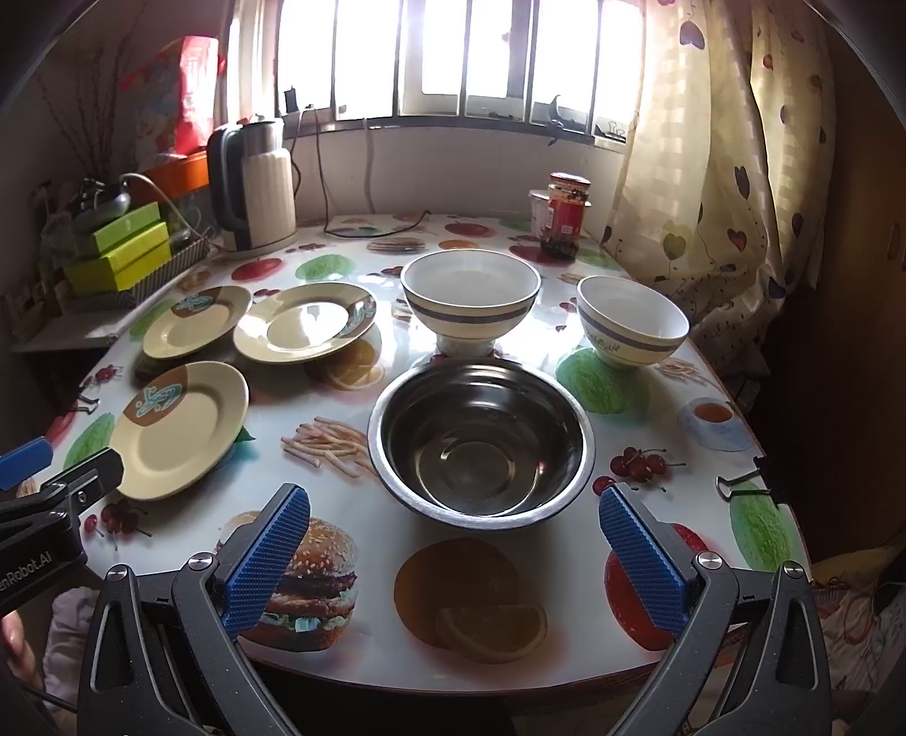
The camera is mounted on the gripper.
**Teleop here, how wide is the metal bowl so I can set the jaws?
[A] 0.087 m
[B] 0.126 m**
[B] 0.126 m

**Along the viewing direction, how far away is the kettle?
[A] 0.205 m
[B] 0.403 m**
[B] 0.403 m

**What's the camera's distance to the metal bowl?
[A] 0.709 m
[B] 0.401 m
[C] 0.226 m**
[C] 0.226 m

